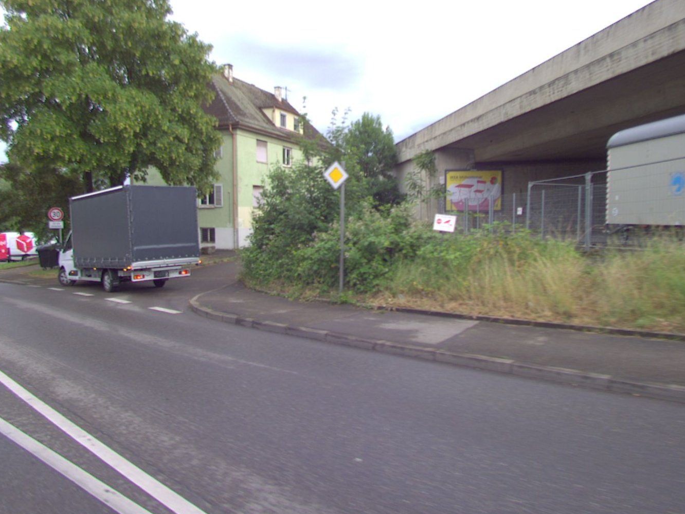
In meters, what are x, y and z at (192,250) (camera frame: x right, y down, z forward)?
(-4.85, -0.20, 16.40)

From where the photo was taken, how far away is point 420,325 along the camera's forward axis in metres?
8.21

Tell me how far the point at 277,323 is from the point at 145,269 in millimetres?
7999

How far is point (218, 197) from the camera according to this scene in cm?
3086

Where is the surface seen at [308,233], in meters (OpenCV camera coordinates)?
(-0.86, -0.58, 13.06)

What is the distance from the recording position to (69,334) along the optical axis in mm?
9141

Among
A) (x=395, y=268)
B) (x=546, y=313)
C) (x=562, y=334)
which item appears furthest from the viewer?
(x=395, y=268)

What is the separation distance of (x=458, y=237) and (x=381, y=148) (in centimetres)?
3180

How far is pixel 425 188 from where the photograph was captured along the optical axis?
120ft

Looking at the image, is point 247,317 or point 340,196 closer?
point 247,317

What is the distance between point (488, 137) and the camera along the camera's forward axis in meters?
30.2

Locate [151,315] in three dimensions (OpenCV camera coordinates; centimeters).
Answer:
(-433, 130, 1156)

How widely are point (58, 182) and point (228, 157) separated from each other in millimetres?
9350

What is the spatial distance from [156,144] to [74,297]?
7798mm

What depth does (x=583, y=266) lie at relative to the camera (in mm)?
8772

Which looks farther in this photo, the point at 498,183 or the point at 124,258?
the point at 498,183

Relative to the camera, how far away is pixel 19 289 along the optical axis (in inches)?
781

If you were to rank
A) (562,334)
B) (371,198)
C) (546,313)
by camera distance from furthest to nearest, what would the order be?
(371,198) → (546,313) → (562,334)

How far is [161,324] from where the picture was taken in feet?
33.1

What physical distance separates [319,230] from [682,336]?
811 centimetres

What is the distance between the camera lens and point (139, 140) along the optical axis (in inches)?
957

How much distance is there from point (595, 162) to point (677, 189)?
79.6 feet

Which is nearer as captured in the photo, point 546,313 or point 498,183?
point 546,313
